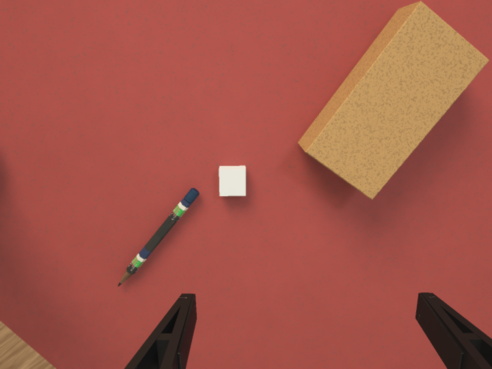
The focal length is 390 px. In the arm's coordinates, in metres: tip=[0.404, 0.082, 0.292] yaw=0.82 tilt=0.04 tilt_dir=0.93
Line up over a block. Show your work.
Block: at (232, 181)
Going straight down, the gripper lands at: (263, 157)
Gap right in the picture ≈ -0.026 m
Gap up in the picture ≈ -0.017 m
Picture right, in the arm's axes = (cos(yaw), sin(yaw)) = (cos(0.82), sin(0.82)) = (0.682, 0.731)
Picture up, in the arm's axes = (-sin(yaw), cos(yaw)) = (-0.731, 0.682)
Move = gap right * picture right + gap up * picture up = -0.026 * (0.682, 0.731) + (-0.017) * (-0.731, 0.682) = (-0.005, -0.031) m
Goal = tip + move = (0.404, 0.082) + (-0.005, -0.031) = (0.399, 0.051) m
Distance to move = sqrt((-0.005)^2 + (-0.031)^2) = 0.031 m
Lined up before the move (within 0.02 m)? 0.031 >= 0.02, so no
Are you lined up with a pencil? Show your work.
Pencil: at (160, 234)
Going straight down, the gripper lands at: (263, 157)
Gap right in the picture ≈ -0.092 m
Gap up in the picture ≈ -0.065 m
Picture right, in the arm's axes = (cos(yaw), sin(yaw)) = (cos(0.82), sin(0.82)) = (0.682, 0.731)
Picture up, in the arm's axes = (-sin(yaw), cos(yaw)) = (-0.731, 0.682)
Move = gap right * picture right + gap up * picture up = -0.092 * (0.682, 0.731) + (-0.065) * (-0.731, 0.682) = (-0.015, -0.112) m
Goal = tip + move = (0.404, 0.082) + (-0.015, -0.112) = (0.389, -0.030) m
Distance to move = sqrt((-0.015)^2 + (-0.112)^2) = 0.113 m
Lined up (within 0.02 m)? 0.113 >= 0.02, so no
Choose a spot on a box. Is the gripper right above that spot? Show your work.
Box: at (392, 98)
Going straight down, the gripper lands at: (263, 157)
Gap right in the picture ≈ 0.093 m
Gap up in the picture ≈ 0.051 m
Picture right, in the arm's axes = (cos(yaw), sin(yaw)) = (cos(0.82), sin(0.82)) = (0.682, 0.731)
Picture up, in the arm's axes = (-sin(yaw), cos(yaw)) = (-0.731, 0.682)
Move = gap right * picture right + gap up * picture up = 0.093 * (0.682, 0.731) + 0.051 * (-0.731, 0.682) = (0.026, 0.103) m
Goal = tip + move = (0.404, 0.082) + (0.026, 0.103) = (0.430, 0.185) m
Distance to move = sqrt(0.026^2 + 0.103^2) = 0.106 m
Lined up (within 0.02 m)? 0.106 >= 0.02, so no
